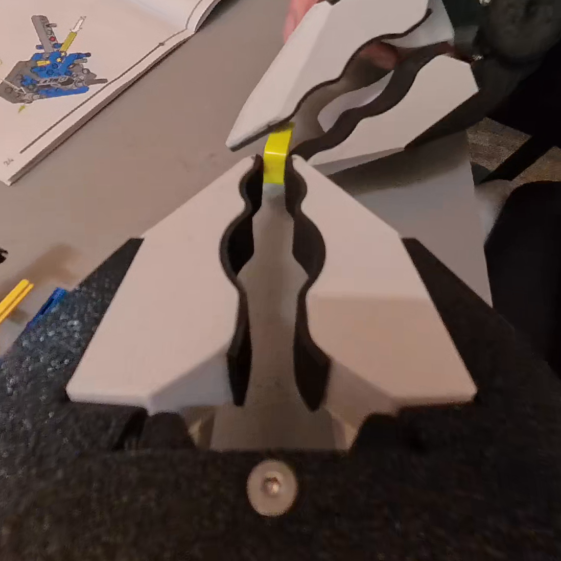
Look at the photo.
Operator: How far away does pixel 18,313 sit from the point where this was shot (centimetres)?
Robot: About 16.0 cm.
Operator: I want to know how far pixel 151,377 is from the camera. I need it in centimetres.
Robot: About 7.0 cm.
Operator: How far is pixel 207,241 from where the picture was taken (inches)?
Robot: About 3.7 in.
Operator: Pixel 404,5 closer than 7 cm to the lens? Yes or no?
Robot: No.
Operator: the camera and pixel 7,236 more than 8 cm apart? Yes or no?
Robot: Yes.
